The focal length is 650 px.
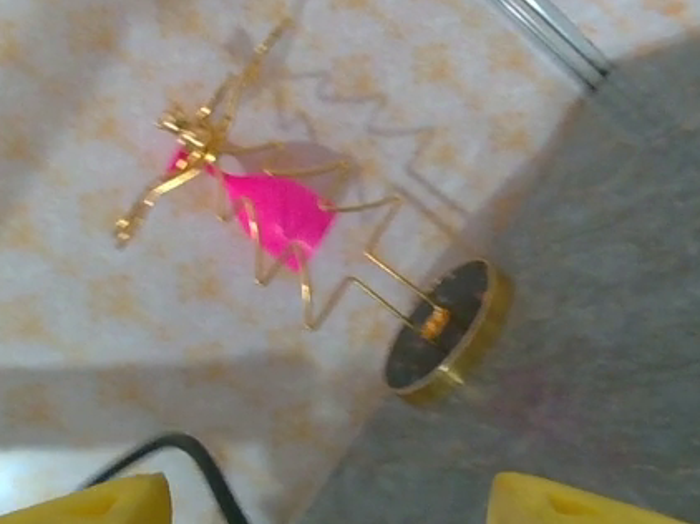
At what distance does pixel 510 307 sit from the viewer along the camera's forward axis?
57.3cm

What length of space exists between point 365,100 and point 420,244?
0.177 meters

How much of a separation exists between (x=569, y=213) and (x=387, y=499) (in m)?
0.300

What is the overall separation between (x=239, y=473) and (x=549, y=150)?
521mm

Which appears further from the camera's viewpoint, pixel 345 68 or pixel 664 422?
pixel 345 68

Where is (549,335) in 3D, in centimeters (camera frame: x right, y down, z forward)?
(15.1, 5.6, 49.6)

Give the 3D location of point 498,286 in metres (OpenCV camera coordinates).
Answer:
(0.132, 0.021, 0.582)

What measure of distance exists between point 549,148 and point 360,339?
317 millimetres

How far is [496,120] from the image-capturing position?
77.1cm

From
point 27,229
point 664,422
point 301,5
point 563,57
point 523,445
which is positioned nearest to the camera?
point 664,422

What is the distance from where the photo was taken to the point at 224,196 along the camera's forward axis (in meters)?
0.703

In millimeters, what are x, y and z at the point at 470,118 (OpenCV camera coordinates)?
(140, -168, 763)

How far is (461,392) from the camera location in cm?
55.0

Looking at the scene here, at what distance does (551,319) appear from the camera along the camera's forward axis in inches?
20.02

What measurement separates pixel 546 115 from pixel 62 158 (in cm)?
55.3

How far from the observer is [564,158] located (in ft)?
2.211

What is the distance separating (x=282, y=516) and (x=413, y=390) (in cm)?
28.1

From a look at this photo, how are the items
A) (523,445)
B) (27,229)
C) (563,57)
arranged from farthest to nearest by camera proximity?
1. (563,57)
2. (27,229)
3. (523,445)

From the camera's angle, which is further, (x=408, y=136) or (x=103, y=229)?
(x=408, y=136)

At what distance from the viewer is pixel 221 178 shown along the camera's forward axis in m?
0.670

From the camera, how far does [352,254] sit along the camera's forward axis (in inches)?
29.23

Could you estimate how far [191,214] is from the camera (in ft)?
2.283
